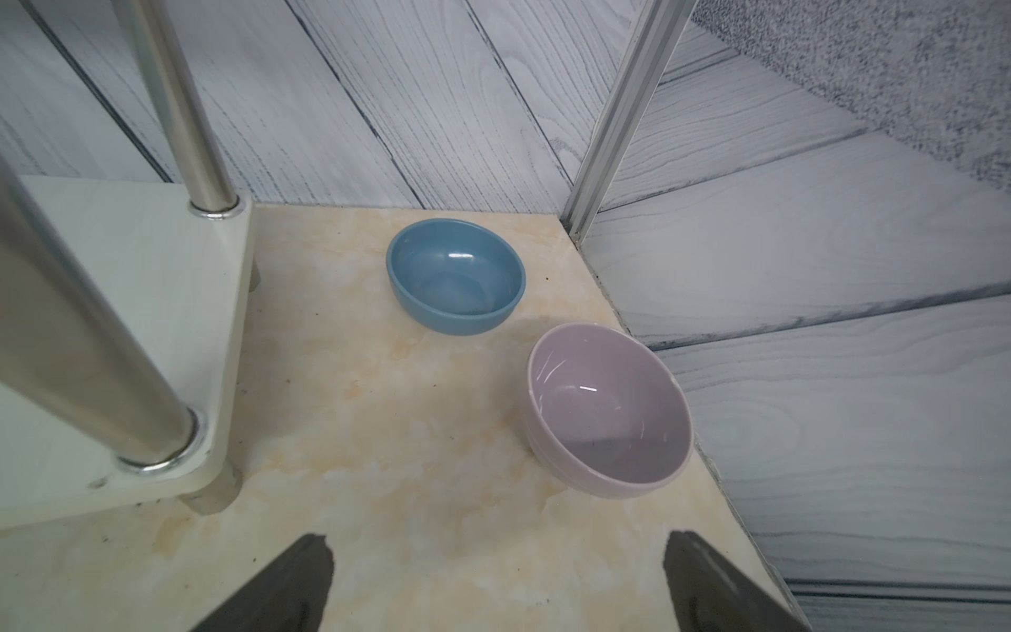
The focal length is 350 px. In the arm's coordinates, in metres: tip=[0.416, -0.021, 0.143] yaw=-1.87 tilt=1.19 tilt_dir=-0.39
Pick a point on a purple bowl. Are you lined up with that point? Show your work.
Purple bowl: pixel (607, 416)
Going straight down, the gripper lands at: (446, 599)
Gap right in the picture ≈ 0.106 m
Gap up in the picture ≈ 0.105 m
Picture right, in the arm's axes = (cos(yaw), sin(yaw)) = (cos(-1.87), sin(-1.87)) = (-0.295, -0.956)
Picture up, in the arm's axes = (-sin(yaw), cos(yaw)) = (0.956, -0.295)
Move = gap right * picture right + gap up * picture up = 0.106 * (-0.295, -0.956) + 0.105 * (0.956, -0.295) = (0.069, -0.132) m
Target = tip + move = (0.416, -0.021) + (0.069, -0.132) = (0.485, -0.153) m
Distance to move = sqrt(0.069^2 + (-0.132)^2) = 0.149 m
Lined up (within 0.02 m)? 0.149 >= 0.02, so no
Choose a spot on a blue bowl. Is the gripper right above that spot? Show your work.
Blue bowl: pixel (453, 273)
Going straight down, the gripper lands at: (446, 599)
Gap right in the picture ≈ -0.020 m
Gap up in the picture ≈ 0.234 m
Picture right, in the arm's axes = (cos(yaw), sin(yaw)) = (cos(-1.87), sin(-1.87)) = (-0.295, -0.956)
Picture up, in the arm's axes = (-sin(yaw), cos(yaw)) = (0.956, -0.295)
Move = gap right * picture right + gap up * picture up = -0.020 * (-0.295, -0.956) + 0.234 * (0.956, -0.295) = (0.230, -0.050) m
Target = tip + move = (0.416, -0.021) + (0.230, -0.050) = (0.646, -0.071) m
Distance to move = sqrt(0.230^2 + (-0.050)^2) = 0.235 m
Lined up (within 0.02 m)? 0.235 >= 0.02, so no
